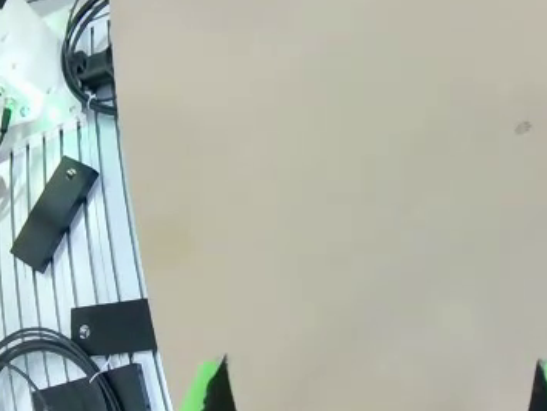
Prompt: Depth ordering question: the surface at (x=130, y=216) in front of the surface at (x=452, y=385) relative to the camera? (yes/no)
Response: no

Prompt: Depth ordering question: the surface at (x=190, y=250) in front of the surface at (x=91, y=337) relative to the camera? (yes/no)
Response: yes

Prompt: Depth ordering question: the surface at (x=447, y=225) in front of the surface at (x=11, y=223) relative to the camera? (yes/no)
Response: yes

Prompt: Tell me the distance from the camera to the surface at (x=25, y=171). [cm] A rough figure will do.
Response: 73 cm

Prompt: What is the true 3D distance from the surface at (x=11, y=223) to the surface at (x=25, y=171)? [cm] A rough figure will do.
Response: 8 cm

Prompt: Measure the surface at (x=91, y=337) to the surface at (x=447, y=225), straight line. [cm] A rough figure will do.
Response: 42 cm

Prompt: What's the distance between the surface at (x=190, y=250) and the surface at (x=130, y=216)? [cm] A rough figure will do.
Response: 23 cm

